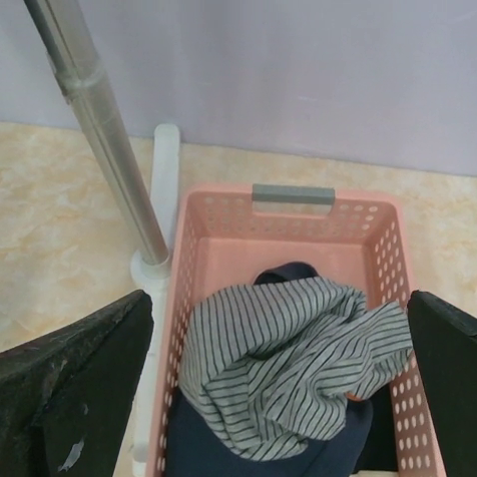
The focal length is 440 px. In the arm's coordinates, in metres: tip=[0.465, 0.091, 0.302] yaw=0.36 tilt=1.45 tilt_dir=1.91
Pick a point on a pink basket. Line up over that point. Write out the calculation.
Pink basket: at (236, 241)
Where the gripper would land: (257, 411)
Error right in the picture ≈ -0.026 m
Error up in the picture ≈ 0.195 m
Picture right, in the arm's axes = (cos(yaw), sin(yaw)) = (cos(0.36), sin(0.36)) = (0.936, 0.352)
Picture up, in the arm's axes = (-sin(yaw), cos(yaw)) = (-0.352, 0.936)
Move = error right * picture right + error up * picture up = -0.026 * (0.936, 0.352) + 0.195 * (-0.352, 0.936) = (-0.093, 0.173) m
Target = tip + move = (0.465, 0.091) + (-0.093, 0.173) = (0.372, 0.264) m
Length of the move = sqrt((-0.093)^2 + 0.173^2) = 0.196 m
Lined up already (within 0.02 m)? 0.196 >= 0.02, so no
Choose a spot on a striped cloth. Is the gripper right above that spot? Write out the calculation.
Striped cloth: at (290, 347)
Where the gripper would land: (257, 411)
Error right in the picture ≈ 0.021 m
Error up in the picture ≈ 0.041 m
Picture right, in the arm's axes = (cos(yaw), sin(yaw)) = (cos(0.36), sin(0.36)) = (0.936, 0.352)
Picture up, in the arm's axes = (-sin(yaw), cos(yaw)) = (-0.352, 0.936)
Move = error right * picture right + error up * picture up = 0.021 * (0.936, 0.352) + 0.041 * (-0.352, 0.936) = (0.005, 0.046) m
Target = tip + move = (0.465, 0.091) + (0.005, 0.046) = (0.470, 0.137) m
Length of the move = sqrt(0.005^2 + 0.046^2) = 0.046 m
Lined up (within 0.02 m)? 0.046 >= 0.02, so no
